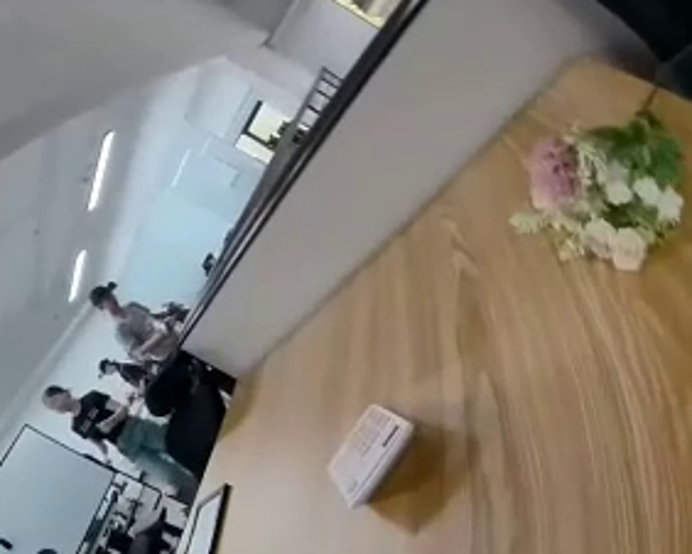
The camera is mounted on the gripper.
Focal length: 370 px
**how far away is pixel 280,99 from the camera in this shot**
5.357 metres

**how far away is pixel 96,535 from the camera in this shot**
1.895 metres

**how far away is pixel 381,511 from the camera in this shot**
0.407 metres

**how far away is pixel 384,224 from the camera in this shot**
0.911 metres

